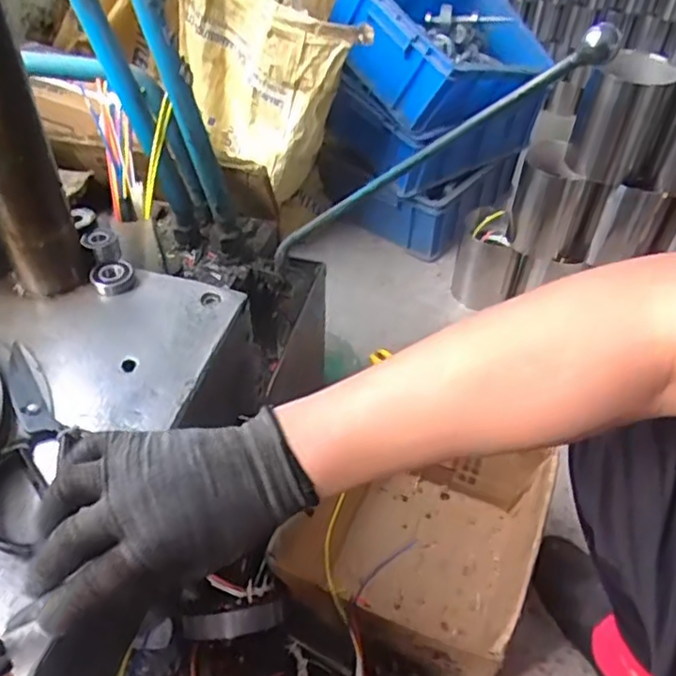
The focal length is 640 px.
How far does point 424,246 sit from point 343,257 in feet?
0.660

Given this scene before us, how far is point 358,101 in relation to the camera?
4.078ft

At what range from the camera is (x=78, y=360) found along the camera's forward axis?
0.555m

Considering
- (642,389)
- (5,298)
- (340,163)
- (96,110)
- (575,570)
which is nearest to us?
(642,389)

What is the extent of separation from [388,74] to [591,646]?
94.8 cm

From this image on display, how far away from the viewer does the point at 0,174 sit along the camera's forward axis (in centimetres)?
52.2

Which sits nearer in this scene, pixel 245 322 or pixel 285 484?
pixel 285 484

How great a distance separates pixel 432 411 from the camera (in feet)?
1.266

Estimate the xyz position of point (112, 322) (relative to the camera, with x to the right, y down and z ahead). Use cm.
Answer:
(-20.8, -1.4, 59.3)

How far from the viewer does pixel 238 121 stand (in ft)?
3.914

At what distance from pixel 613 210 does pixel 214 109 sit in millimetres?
748

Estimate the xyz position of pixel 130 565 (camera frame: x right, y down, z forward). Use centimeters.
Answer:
(-11.3, 12.4, 35.1)

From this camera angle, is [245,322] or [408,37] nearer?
[245,322]

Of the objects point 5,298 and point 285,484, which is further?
point 5,298

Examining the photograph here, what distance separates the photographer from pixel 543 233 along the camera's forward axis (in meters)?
1.482

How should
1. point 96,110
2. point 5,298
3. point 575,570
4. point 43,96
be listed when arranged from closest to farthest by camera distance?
point 5,298 < point 96,110 < point 575,570 < point 43,96

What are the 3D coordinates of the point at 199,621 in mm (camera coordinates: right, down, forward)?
(-151, 309, 702)

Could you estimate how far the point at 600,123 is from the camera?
40.42 inches

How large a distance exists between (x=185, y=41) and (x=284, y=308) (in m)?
0.593

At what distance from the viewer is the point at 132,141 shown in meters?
0.694

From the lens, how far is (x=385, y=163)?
1.271 meters

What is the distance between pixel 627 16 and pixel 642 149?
91.8 cm

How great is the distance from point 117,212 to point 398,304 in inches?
25.16
